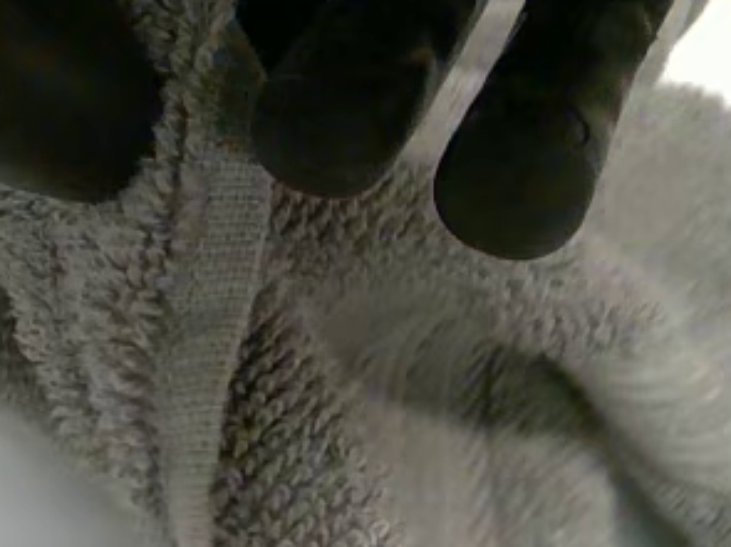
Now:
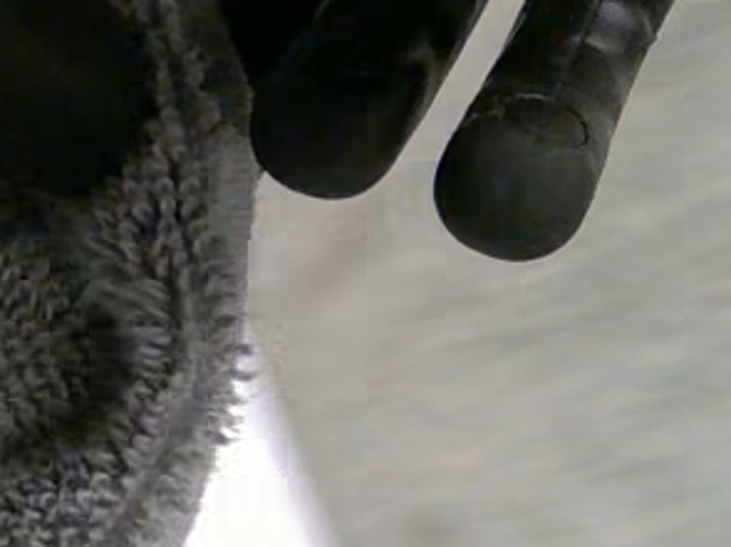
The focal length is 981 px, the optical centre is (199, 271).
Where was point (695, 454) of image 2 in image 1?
out of view
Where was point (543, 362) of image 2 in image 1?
out of view
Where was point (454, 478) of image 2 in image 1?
out of view
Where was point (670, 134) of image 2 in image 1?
out of view
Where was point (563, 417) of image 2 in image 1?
out of view
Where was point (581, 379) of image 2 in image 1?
out of view
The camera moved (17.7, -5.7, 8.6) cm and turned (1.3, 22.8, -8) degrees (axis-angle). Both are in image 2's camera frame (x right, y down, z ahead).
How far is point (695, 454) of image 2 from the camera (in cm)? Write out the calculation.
Match in image 1: out of view, so can't triangulate
Estimated depth ~ 50.2 cm
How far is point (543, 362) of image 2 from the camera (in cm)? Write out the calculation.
Match in image 1: out of view, so can't triangulate
Estimated depth ~ 54.8 cm
